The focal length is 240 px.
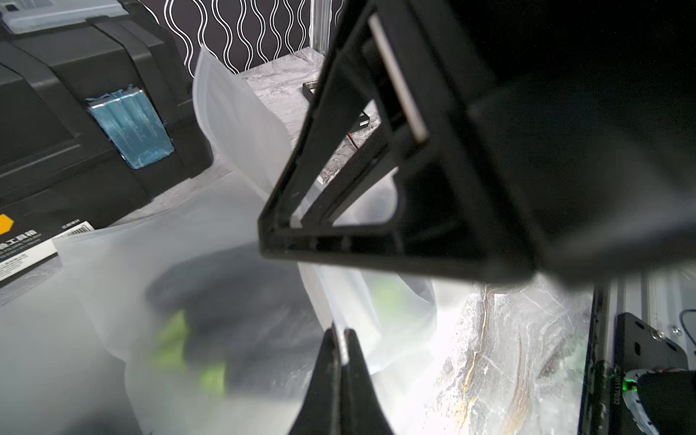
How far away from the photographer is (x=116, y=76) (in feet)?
0.708

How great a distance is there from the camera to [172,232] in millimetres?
292

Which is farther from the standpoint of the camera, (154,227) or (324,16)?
(324,16)

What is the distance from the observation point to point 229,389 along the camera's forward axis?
0.221 metres

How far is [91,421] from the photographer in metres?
0.196

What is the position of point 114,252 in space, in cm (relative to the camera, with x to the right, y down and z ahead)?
(-25.2, 4.9, 26.9)

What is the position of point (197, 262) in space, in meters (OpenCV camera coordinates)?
(-0.165, 0.061, 0.278)

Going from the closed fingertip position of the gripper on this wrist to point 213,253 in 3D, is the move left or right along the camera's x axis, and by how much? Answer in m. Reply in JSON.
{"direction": "left", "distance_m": 0.152}

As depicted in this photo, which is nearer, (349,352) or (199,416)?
(349,352)

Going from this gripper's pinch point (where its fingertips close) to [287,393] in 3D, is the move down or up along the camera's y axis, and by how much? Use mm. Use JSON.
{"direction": "down", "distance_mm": 113}

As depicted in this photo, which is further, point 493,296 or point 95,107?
point 493,296

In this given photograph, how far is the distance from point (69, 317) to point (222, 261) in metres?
0.136

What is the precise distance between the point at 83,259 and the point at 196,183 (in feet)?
0.443

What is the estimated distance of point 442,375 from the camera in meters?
0.255

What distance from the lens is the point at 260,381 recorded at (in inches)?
8.96

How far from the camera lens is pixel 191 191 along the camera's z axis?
1.076ft

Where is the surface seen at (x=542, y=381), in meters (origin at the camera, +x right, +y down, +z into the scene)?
(0.219, 0.181, 0.267)

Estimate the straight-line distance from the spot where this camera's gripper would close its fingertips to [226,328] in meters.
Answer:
0.204

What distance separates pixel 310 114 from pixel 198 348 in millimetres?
254

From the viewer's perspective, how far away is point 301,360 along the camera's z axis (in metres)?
0.242

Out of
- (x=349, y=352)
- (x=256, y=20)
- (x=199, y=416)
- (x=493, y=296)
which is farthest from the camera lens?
(x=256, y=20)

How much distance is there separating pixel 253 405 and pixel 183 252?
169 mm

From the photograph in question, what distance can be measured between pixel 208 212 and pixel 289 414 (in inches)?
9.03

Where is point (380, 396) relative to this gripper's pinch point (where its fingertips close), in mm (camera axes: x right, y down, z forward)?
(37, 123, 142)

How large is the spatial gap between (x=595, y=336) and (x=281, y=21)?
2.475 ft

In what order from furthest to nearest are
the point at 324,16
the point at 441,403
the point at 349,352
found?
1. the point at 324,16
2. the point at 441,403
3. the point at 349,352

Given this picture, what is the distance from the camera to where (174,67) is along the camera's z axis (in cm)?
25.0
